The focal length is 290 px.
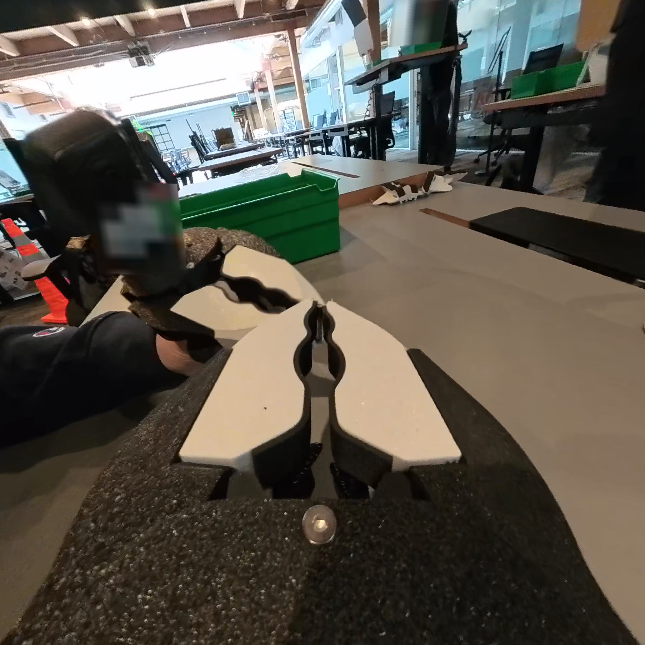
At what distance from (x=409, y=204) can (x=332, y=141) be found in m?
5.291

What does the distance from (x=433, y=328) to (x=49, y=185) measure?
0.278 meters

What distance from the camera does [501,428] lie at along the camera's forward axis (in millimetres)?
69

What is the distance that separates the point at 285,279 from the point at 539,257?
1.047ft

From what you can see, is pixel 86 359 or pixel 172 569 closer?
pixel 172 569

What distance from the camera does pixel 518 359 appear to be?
21.6 centimetres

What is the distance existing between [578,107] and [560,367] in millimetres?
1947

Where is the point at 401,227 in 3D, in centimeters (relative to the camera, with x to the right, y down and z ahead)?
(13.4, -16.3, 49.4)

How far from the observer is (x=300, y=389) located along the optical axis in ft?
0.261

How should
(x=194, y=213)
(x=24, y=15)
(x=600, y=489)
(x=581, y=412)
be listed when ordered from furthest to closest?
(x=24, y=15) > (x=194, y=213) > (x=581, y=412) > (x=600, y=489)

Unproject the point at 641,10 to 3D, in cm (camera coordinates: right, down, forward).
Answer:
(63.6, -62.3, 58.8)

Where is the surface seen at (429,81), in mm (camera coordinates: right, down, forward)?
(1044, -2359, 2861)

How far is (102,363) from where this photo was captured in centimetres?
23.3

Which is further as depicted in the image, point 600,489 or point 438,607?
point 600,489

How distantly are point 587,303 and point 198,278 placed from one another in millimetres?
322

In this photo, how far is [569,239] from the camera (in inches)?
14.02

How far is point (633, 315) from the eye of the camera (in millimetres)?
234

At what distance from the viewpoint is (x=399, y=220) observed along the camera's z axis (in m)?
0.528

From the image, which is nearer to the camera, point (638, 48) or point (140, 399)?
point (140, 399)

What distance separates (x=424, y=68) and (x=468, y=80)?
8.568 feet

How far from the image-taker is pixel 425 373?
0.280 feet

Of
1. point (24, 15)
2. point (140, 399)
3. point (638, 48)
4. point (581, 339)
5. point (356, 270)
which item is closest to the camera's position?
point (581, 339)

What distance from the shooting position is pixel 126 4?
3551 mm
